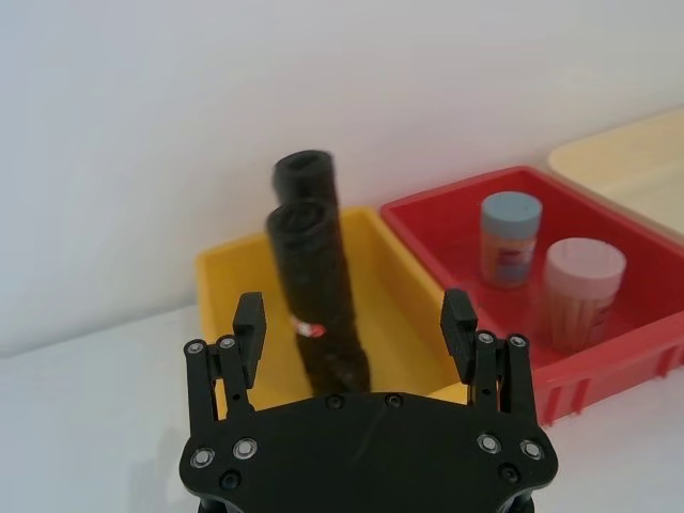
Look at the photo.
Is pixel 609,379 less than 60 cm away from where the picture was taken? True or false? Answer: True.
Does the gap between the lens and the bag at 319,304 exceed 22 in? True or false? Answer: False.
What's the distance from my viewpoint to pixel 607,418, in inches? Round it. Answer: Close to 12 in.
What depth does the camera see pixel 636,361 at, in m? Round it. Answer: Close to 0.26 m.
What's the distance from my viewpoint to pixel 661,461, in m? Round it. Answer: Close to 0.27 m.
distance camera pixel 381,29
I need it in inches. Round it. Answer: Somewhere near 15 in.
